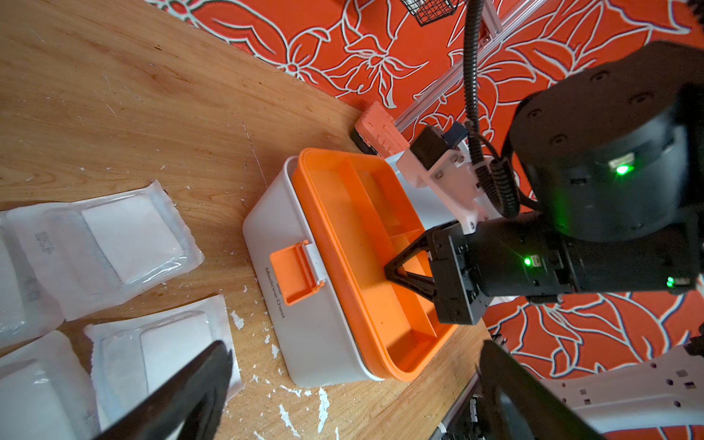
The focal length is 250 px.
Need the closer of point (581, 320) and the orange tray at (365, 236) to the camera. Use a full sentence.
Between point (581, 320) and the orange tray at (365, 236), the one more in the foreground is the orange tray at (365, 236).
how far away is the orange tray at (365, 236) from point (360, 123)
Measure in inches. Use a full sentence.
From point (360, 123) to the orange tray at (365, 236) it is 14.7 in.
how far away is point (236, 314) from the camera in this shot
Measure in inches. Use a full sentence.
The photo places point (236, 314) at a depth of 10.6 in.
Could you estimate how far point (424, 48) is from the camera (inches)? Use a full sentence.
Point (424, 48) sits 27.4 in from the camera.
Find the distance between point (360, 123) and the camera. Measure in inches. Use a full sentence.
Relative to the camera, point (360, 123) sits at a depth of 23.6 in.
